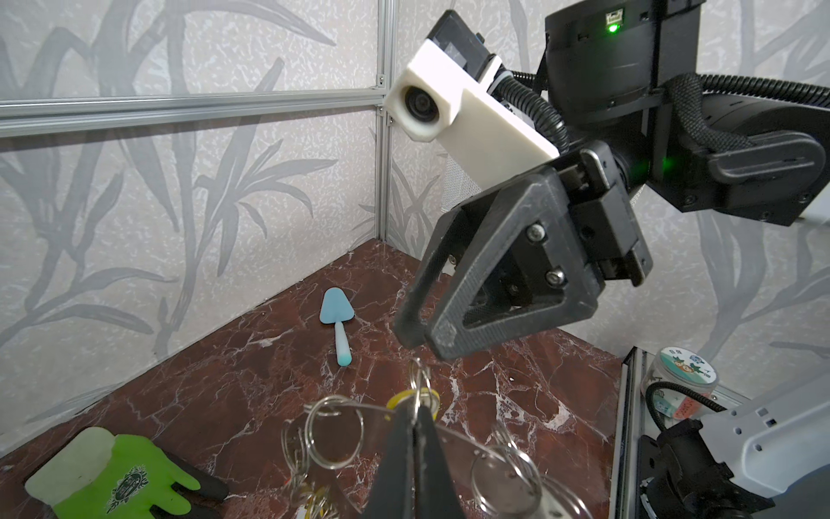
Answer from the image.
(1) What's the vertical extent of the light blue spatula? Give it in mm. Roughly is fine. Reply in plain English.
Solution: In this pose, the height of the light blue spatula is 30 mm.
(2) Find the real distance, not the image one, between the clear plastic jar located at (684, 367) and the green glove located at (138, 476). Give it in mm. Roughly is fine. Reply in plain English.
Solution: The green glove located at (138, 476) lies at a distance from the clear plastic jar located at (684, 367) of about 835 mm.
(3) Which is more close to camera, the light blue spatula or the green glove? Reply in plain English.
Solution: Of the green glove and the light blue spatula, the one nearer the lens is the green glove.
